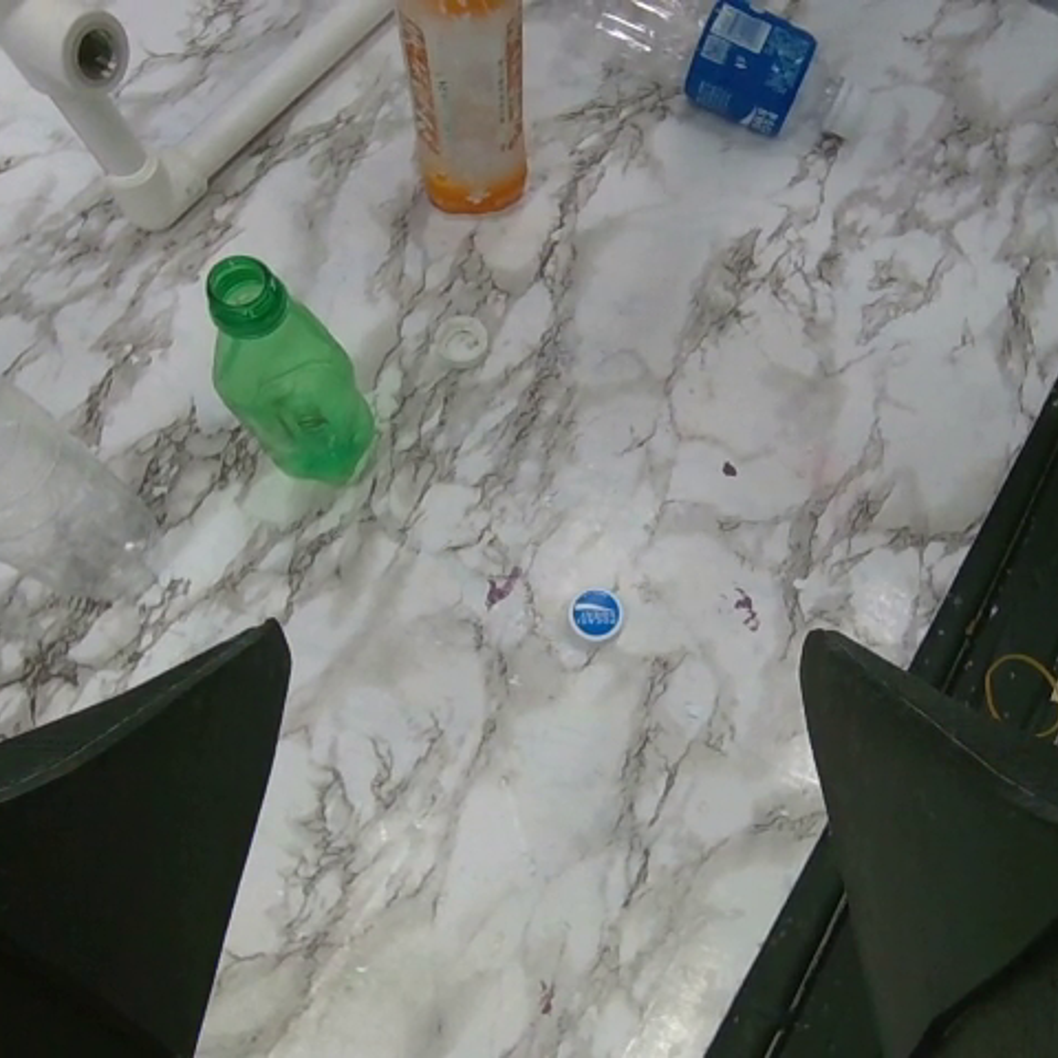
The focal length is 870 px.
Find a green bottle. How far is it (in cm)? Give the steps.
Location: (283, 375)
Opposite edges: (233, 414), (330, 333)
Size in pixels = sqrt((330 - 233)^2 + (414 - 333)^2) = 126 px
True size: about 5.7 cm
Distance = focal length * true size / size in pixels = 870 * 5.7 / 126 = 39.4 cm
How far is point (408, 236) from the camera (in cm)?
54.0
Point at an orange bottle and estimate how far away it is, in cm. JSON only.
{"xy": [459, 42], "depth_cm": 41.6}
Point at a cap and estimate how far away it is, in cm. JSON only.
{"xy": [459, 340], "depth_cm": 51.6}
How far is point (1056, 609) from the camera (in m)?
0.483
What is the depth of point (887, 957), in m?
0.109
